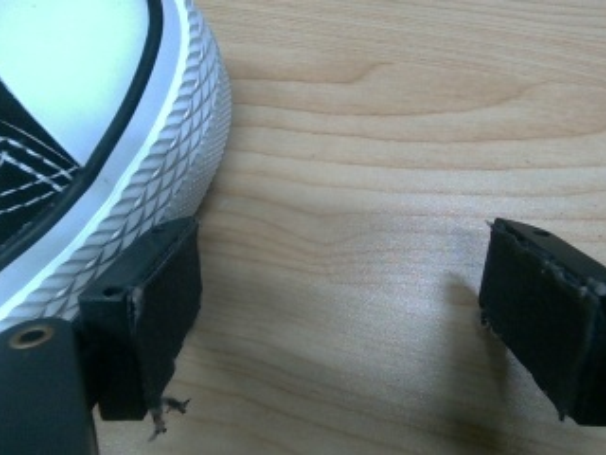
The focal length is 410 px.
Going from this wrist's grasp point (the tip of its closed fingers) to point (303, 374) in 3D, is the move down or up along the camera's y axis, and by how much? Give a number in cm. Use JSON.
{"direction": "down", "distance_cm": 2.8}

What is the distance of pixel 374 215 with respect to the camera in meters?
0.117

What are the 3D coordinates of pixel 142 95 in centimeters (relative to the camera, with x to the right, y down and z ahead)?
(-3.3, -2.7, 8.5)

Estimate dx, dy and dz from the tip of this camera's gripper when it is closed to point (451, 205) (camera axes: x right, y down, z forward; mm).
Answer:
(35, -13, 6)

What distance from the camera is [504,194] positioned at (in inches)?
4.75

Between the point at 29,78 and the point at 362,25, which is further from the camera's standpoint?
the point at 362,25

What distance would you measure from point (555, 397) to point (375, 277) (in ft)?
0.158

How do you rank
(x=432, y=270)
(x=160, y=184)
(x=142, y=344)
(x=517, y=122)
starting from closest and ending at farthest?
(x=142, y=344) → (x=160, y=184) → (x=432, y=270) → (x=517, y=122)

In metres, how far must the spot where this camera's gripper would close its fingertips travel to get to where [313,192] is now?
0.019

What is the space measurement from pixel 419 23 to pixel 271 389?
0.465ft

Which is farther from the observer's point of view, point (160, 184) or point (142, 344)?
point (160, 184)

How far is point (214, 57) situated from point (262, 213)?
0.042 meters

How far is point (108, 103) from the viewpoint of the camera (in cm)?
8.3

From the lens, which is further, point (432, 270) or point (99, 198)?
point (432, 270)

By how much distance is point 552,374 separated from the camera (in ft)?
0.228

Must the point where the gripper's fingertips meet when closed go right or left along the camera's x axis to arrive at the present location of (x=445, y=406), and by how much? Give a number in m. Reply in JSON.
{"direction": "right", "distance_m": 0.024}

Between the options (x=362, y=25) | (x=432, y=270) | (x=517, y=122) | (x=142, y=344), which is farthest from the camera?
(x=362, y=25)

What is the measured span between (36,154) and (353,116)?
0.300ft

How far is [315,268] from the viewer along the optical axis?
0.358 ft

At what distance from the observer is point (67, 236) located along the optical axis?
7.7cm

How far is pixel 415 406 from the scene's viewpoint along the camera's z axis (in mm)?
93

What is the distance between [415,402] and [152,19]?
10.4 cm

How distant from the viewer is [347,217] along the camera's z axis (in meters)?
0.117

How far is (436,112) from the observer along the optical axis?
13.6 cm

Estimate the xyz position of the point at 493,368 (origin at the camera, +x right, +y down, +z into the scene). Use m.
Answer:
(0.045, 0.033, 0.097)

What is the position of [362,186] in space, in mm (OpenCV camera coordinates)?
(18, -12, 122)

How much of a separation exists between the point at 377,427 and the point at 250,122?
9.5 centimetres
